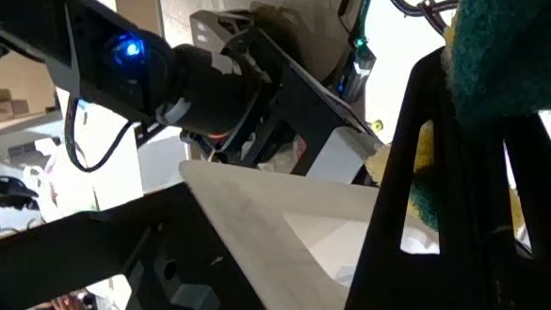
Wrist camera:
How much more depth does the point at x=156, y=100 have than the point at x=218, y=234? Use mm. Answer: 295
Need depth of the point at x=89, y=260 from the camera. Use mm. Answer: 311
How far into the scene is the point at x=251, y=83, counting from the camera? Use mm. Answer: 650
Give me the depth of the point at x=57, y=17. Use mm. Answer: 512
